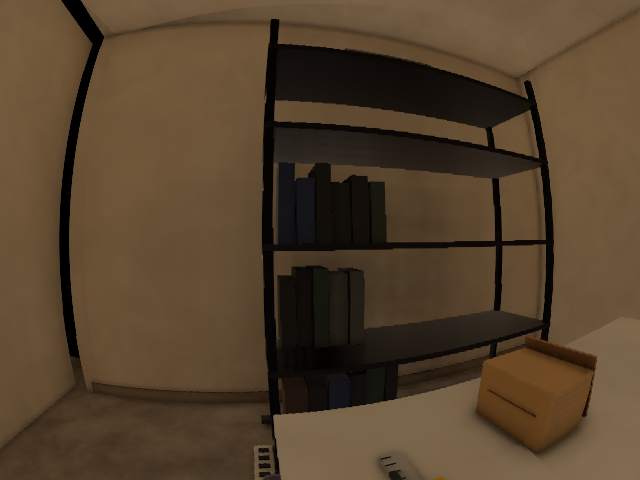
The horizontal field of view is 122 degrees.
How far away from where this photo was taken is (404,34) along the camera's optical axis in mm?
1875

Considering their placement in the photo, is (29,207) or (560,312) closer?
(29,207)

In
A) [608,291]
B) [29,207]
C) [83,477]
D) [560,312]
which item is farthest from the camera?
[560,312]

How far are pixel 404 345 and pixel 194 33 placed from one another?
7.693 feet

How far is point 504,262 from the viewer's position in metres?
2.096

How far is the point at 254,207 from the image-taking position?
172.9cm

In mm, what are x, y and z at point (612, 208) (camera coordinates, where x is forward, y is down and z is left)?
(1433, -228, -2113)

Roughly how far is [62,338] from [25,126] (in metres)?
1.383

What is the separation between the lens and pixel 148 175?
1600mm

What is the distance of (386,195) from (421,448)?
1711 mm

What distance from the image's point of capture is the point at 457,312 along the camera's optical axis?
78.48 inches

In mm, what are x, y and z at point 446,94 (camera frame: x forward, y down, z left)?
(1363, -767, -667)

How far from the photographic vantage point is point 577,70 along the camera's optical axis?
59.71 inches

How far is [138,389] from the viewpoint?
1533mm

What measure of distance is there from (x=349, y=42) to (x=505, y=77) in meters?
1.577

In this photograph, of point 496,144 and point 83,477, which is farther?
point 496,144

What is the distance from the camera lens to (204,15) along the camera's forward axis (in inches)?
62.14

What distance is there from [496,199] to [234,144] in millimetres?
1697

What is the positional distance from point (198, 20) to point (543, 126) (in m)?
2.931

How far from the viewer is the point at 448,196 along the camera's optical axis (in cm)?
199.1

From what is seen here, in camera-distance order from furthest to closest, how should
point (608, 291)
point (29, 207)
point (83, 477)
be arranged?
point (608, 291), point (29, 207), point (83, 477)

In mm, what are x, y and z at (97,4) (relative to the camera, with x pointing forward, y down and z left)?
(1156, -1560, 1474)

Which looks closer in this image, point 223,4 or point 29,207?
point 29,207
